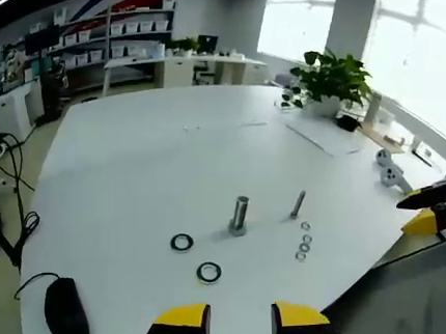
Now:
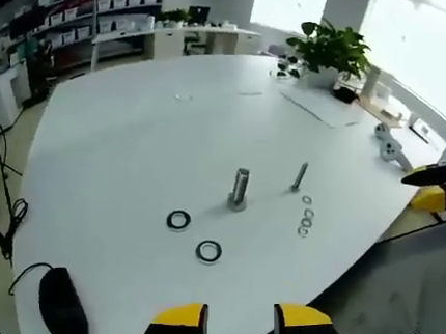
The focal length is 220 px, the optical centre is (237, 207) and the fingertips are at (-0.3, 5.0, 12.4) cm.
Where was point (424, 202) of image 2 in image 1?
[417, 227]
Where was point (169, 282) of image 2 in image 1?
[170, 298]
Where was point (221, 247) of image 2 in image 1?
[221, 269]
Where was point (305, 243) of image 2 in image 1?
[303, 266]
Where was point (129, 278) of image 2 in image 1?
[132, 292]
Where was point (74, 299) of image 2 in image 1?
[78, 307]
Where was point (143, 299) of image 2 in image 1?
[144, 311]
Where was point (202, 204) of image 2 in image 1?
[204, 229]
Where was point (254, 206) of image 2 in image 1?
[254, 232]
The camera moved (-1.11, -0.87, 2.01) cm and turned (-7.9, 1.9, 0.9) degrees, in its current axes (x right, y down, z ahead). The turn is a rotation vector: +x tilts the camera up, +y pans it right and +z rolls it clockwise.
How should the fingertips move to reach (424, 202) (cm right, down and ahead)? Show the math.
In image 1: (417, 227)
Lens distortion: too large to triangulate
Depth by eye ~ 20.1 cm
Right of the camera ~ 23.4 cm
Down from the camera ~ -0.6 cm
From the fingertips = (right, down, depth) - fingertips = (23.4, -0.6, 20.1) - (-0.3, 5.0, 12.4) = (23.7, -5.6, 7.7) cm
Between the fingers? no
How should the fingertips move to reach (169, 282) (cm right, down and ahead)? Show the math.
In image 1: (170, 298)
Lens distortion: too large to triangulate
Depth by eye ~ 25.6 cm
Right of the camera ~ -8.6 cm
Down from the camera ~ 9.4 cm
From the fingertips = (right, down, depth) - fingertips = (-8.6, 9.4, 25.6) - (-0.3, 5.0, 12.4) = (-8.3, 4.4, 13.2) cm
Between the fingers? no
